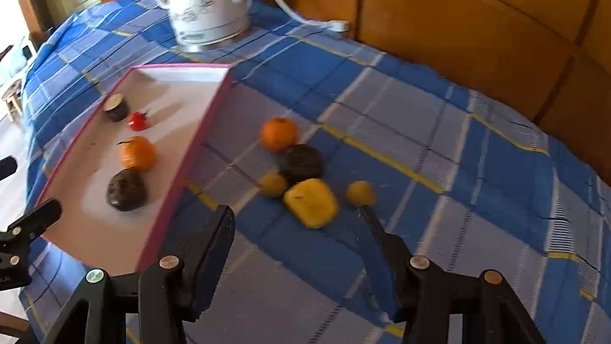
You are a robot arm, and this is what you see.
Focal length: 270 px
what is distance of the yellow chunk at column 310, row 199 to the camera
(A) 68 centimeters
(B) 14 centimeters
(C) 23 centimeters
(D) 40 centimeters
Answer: C
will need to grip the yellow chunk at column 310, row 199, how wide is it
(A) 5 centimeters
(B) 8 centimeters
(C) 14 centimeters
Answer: A
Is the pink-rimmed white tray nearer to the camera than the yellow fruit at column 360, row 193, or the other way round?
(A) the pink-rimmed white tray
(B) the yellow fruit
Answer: B
